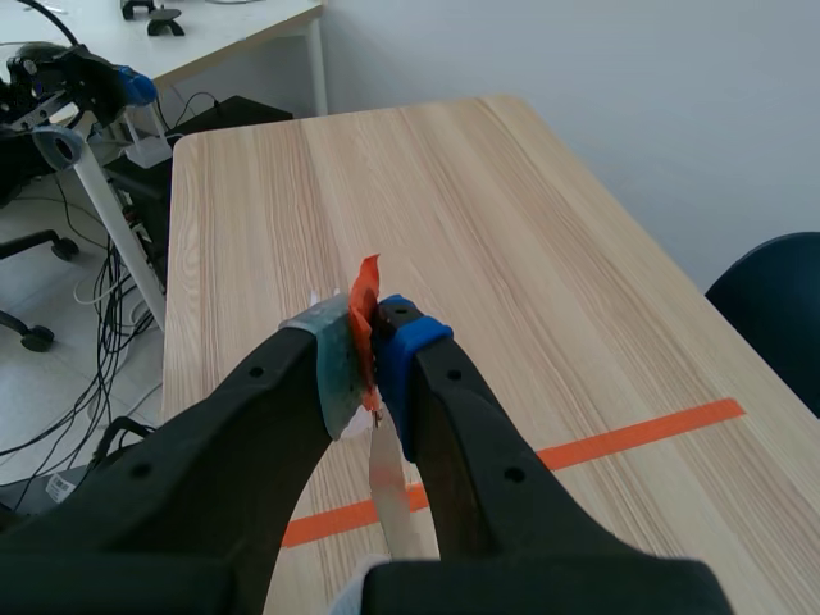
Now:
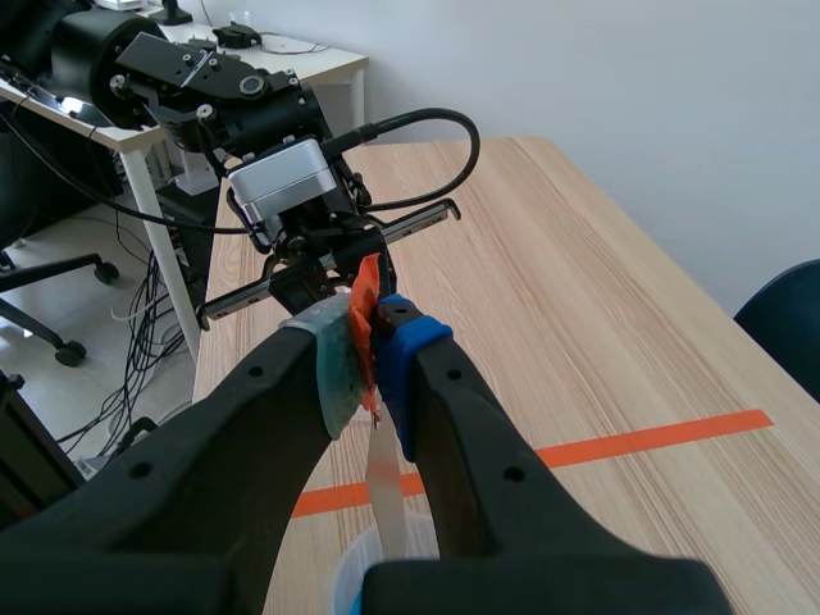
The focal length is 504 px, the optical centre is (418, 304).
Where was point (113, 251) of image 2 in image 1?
[67, 229]
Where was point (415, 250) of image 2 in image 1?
[383, 237]
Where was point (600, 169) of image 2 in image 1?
[574, 123]
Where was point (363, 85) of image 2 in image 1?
[319, 37]
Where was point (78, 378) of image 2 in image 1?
[50, 363]
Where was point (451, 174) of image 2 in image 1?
[418, 146]
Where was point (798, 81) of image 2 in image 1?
[779, 26]
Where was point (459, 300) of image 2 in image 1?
[431, 295]
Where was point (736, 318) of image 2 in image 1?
[708, 295]
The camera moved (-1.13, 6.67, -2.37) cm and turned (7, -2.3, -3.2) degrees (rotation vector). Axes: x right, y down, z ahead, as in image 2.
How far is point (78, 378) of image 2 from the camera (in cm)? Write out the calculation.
In image 1: (50, 363)
Lens distortion: small
With the camera's turn undone = (50, 363) rotated by (-7, 2.3, 3.2) degrees = (69, 404)
Shift in y = 404 - 378 = 26 px
Pixels from centre = 404 - 304 = 100 px
Depth = (focal length * move down - pixels from centre * move ahead) / shift = (504 * 6.67 - 100 * (-2.37)) / 26 = (3361.68 - (-237)) / 26 = 3598.68 / 26 = 138.4 cm
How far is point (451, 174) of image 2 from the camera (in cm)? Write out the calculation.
In image 1: (418, 146)
Lens distortion: small
With the camera's turn undone = (418, 146) rotated by (-7, 2.3, 3.2) degrees = (445, 212)
Shift in y = 212 - 174 = 38 px
Pixels from centre = 212 - 304 = -92 px
Depth = (focal length * move down - pixels from centre * move ahead) / shift = (504 * 6.67 - (-92) * (-2.37)) / 38 = (3361.68 - 218.04) / 38 = 3143.64 / 38 = 82.7 cm
